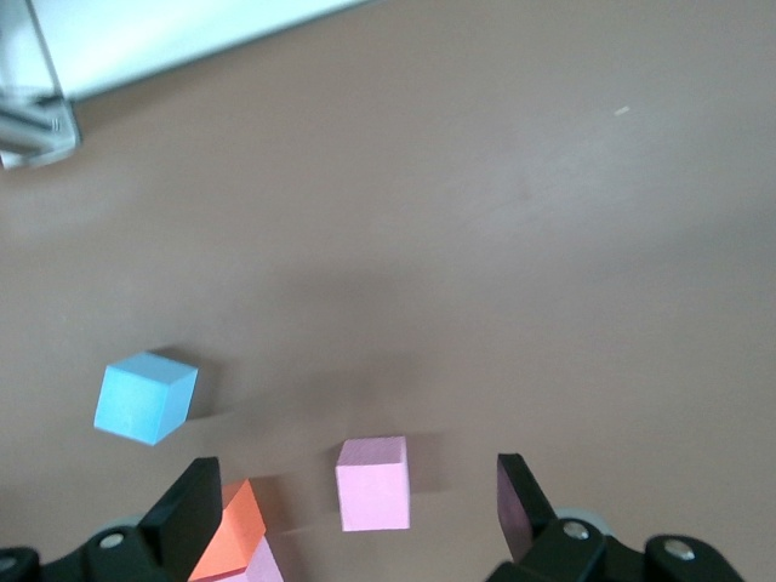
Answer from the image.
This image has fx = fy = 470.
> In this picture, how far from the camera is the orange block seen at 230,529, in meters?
The orange block seen at 230,529 sits about 0.434 m away.
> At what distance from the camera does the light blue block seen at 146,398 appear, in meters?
Close to 0.423 m.
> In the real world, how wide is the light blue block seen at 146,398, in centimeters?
8.3 cm
